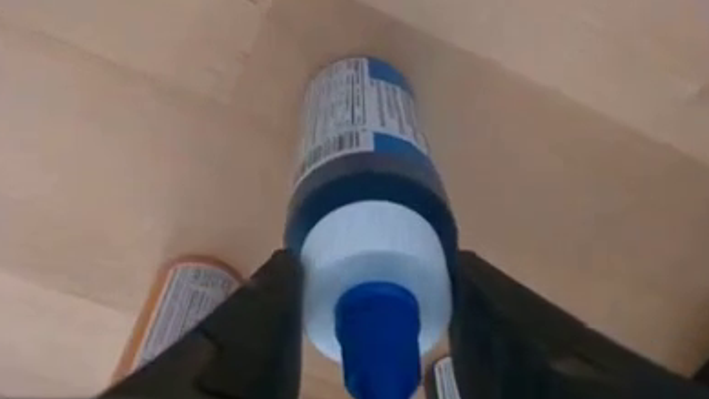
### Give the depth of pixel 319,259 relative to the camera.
about 9.5 cm

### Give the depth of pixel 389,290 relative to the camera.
about 9.1 cm

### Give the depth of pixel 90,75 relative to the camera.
about 17.8 cm

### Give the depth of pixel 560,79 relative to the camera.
about 18.3 cm

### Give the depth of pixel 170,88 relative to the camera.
about 18.1 cm

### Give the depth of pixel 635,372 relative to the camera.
about 6.3 cm

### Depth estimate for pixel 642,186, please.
about 20.2 cm

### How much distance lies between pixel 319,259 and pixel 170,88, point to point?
about 10.9 cm

